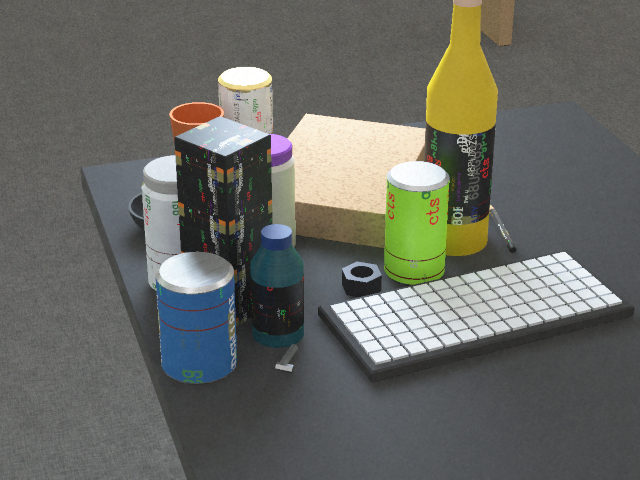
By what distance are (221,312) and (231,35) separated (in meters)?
3.09

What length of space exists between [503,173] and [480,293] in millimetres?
319

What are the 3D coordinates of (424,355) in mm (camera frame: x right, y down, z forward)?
(102, 113, 1320)

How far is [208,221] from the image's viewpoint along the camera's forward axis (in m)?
1.34

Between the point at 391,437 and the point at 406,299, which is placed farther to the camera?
the point at 406,299

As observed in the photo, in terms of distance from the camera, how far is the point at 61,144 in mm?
3579

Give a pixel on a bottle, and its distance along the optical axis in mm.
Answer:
(463, 130), 1439 mm

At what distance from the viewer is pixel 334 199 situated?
153.9cm

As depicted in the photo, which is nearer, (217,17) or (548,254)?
(548,254)

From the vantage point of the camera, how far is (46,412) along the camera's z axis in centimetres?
256.0

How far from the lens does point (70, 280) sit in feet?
9.77

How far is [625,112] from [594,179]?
2160 mm

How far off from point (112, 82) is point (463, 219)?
2.60m

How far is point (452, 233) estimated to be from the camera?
59.13 inches

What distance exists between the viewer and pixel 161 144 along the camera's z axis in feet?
11.74

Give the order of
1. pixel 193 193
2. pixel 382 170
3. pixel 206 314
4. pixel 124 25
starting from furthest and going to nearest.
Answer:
pixel 124 25 > pixel 382 170 > pixel 193 193 > pixel 206 314

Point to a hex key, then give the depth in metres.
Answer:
[286,359], 1.326 metres

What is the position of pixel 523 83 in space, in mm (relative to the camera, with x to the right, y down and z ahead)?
(593, -456, 3938)

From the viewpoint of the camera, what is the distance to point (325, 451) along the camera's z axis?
3.980ft
